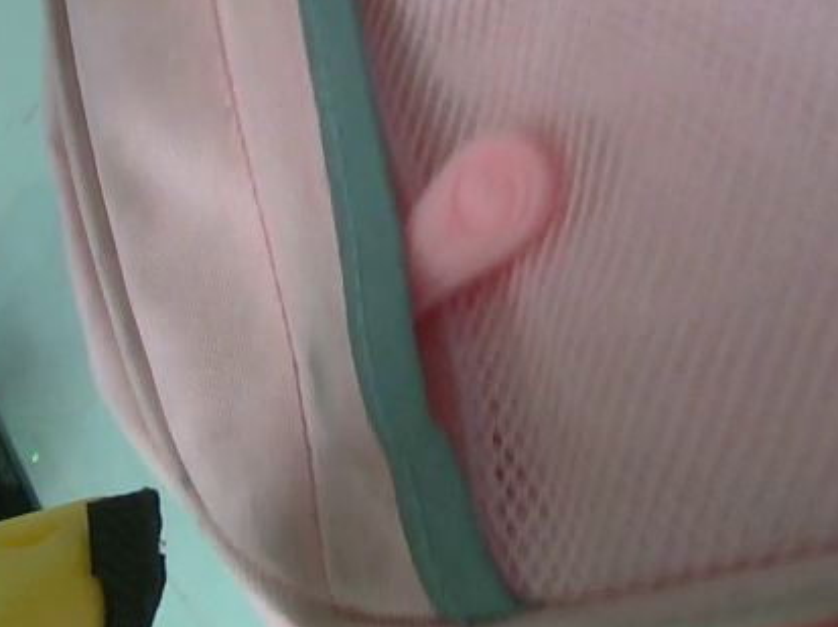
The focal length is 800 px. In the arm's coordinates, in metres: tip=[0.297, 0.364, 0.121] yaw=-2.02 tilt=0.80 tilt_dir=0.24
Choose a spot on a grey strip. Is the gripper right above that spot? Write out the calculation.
Grey strip: at (441, 526)
Where the gripper would land: (500, 538)
Offset right in the image: about -0.003 m
Offset up in the image: about 0.003 m
Image right, in the arm's axes = (cos(yaw), sin(yaw)) = (cos(-2.02), sin(-2.02)) = (-0.434, -0.901)
Image up, in the arm's axes = (-sin(yaw), cos(yaw)) = (0.901, -0.434)
Move = offset right * image right + offset up * image up = -0.003 * (-0.434, -0.901) + 0.003 * (0.901, -0.434) = (0.004, 0.001) m
New position = tip + move = (0.297, 0.364) + (0.004, 0.001) = (0.301, 0.365) m
Length of the move = sqrt(0.004^2 + 0.001^2) = 0.004 m
Lined up (within 0.02 m)? 0.004 < 0.02, so yes
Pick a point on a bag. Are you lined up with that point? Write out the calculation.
Bag: at (599, 171)
Where the gripper would land: (500, 538)
Offset right in the image: about 0.015 m
Offset up in the image: about 0.043 m
Image right, in the arm's axes = (cos(yaw), sin(yaw)) = (cos(-2.02), sin(-2.02)) = (-0.434, -0.901)
Image up, in the arm's axes = (-sin(yaw), cos(yaw)) = (0.901, -0.434)
Move = offset right * image right + offset up * image up = 0.015 * (-0.434, -0.901) + 0.043 * (0.901, -0.434) = (0.032, -0.032) m
New position = tip + move = (0.297, 0.364) + (0.032, -0.032) = (0.329, 0.332) m
Length of the move = sqrt(0.032^2 + (-0.032)^2) = 0.045 m
Lined up (within 0.02 m)? 0.045 >= 0.02, so no
